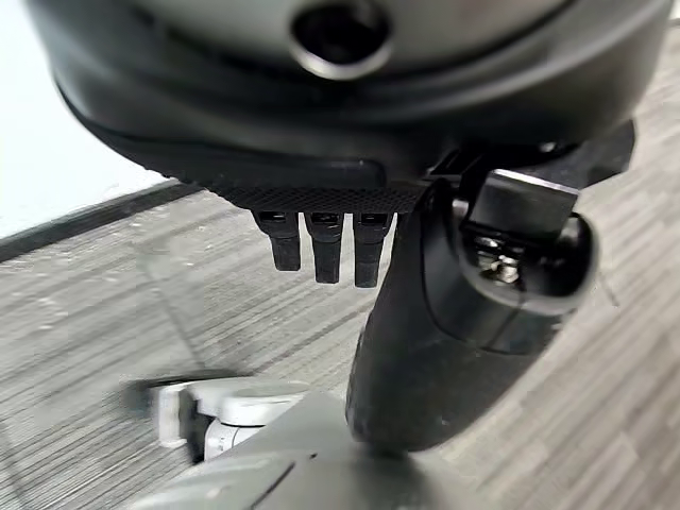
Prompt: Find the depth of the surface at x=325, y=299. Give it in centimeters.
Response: 62.1

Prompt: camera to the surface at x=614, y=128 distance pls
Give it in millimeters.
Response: 48

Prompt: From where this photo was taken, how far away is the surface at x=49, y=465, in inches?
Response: 18.1

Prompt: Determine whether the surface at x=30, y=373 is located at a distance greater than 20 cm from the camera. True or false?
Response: True.

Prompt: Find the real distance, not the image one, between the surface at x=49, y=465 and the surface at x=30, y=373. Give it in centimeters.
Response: 13.8

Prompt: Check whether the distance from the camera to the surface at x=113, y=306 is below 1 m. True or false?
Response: True.

